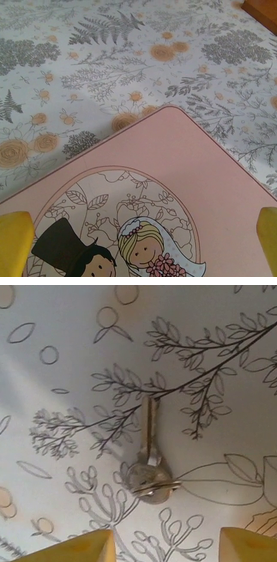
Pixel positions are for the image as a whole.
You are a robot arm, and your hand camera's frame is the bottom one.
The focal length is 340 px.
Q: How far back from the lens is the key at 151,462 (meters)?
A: About 0.103 meters.
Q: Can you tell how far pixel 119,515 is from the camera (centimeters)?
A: About 11.4 centimeters.
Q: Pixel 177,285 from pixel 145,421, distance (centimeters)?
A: About 3.9 centimeters.
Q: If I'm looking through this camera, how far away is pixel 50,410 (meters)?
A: About 0.111 meters.
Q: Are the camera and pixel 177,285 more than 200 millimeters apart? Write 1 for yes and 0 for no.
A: 0
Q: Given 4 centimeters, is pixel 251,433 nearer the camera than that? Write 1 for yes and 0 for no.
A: 0
